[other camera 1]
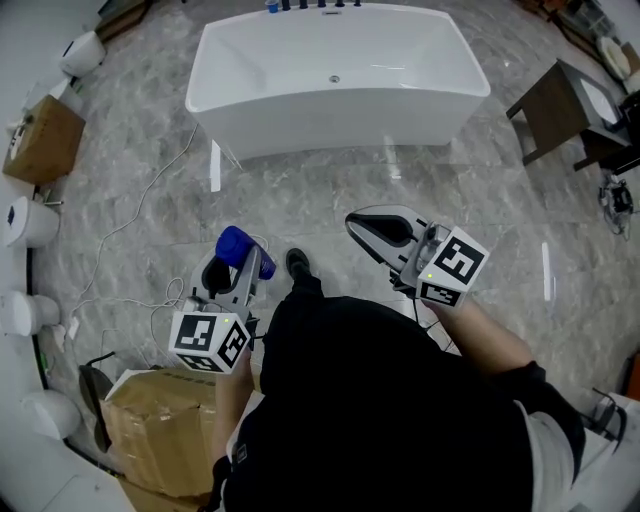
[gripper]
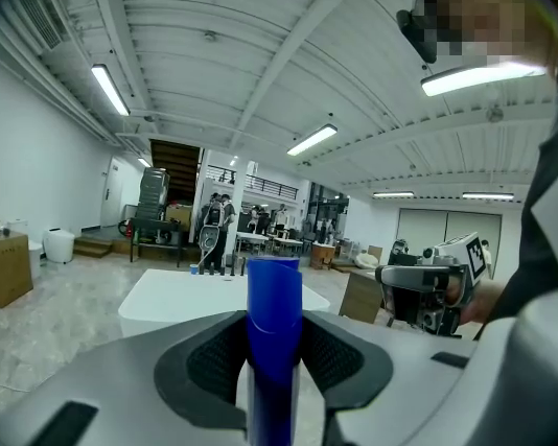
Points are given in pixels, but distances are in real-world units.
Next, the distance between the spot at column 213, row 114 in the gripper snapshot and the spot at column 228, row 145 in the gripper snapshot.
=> 1.08 meters
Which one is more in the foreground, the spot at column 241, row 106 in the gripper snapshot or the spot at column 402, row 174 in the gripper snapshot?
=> the spot at column 241, row 106 in the gripper snapshot
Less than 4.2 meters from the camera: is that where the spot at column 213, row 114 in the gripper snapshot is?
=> yes
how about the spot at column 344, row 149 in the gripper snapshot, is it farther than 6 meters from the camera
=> no
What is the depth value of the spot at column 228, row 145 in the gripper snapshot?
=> 3.54 meters
